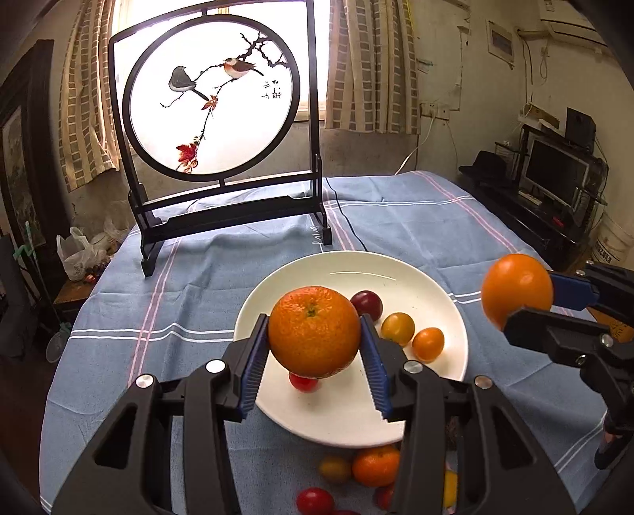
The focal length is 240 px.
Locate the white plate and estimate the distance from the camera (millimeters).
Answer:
(419, 288), 301 millimeters

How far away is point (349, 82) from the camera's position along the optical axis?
760mm

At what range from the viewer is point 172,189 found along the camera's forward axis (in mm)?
1009

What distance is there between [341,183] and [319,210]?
226mm

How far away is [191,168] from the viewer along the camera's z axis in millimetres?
357

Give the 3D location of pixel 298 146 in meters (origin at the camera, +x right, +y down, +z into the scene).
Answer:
(-0.068, -0.522, 1.027)

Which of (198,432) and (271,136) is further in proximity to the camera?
(271,136)

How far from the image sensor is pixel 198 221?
1.372ft

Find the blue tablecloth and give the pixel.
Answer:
(197, 285)

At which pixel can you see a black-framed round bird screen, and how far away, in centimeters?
(209,103), 30.5 centimeters

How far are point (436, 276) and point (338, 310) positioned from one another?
0.300 m

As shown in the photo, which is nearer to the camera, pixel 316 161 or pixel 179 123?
pixel 179 123

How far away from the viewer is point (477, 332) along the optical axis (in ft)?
0.846

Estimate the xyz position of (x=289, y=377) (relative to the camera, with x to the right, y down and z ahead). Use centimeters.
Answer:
(-2.2, 10.8, 20.8)

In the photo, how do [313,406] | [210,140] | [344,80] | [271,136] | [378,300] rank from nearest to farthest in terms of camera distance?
1. [313,406]
2. [378,300]
3. [210,140]
4. [271,136]
5. [344,80]

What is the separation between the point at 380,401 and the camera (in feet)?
0.233

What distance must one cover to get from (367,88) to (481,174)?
750 millimetres

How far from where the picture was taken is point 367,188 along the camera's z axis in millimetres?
613

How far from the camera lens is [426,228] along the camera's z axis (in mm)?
459

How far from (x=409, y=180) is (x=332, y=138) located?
0.531 meters
